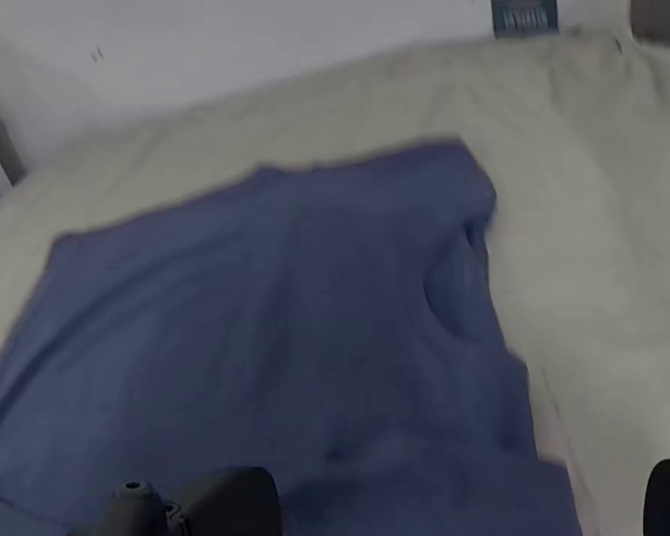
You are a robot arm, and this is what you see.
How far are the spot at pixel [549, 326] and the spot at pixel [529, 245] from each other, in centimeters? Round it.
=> 9 centimeters
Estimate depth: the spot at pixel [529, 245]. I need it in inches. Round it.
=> 13 inches
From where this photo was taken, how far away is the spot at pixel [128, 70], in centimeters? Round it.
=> 120 centimeters
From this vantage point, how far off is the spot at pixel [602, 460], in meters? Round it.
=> 0.19 meters
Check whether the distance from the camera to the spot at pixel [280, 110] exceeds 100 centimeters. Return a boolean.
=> false
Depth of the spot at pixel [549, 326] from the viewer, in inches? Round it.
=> 11 inches
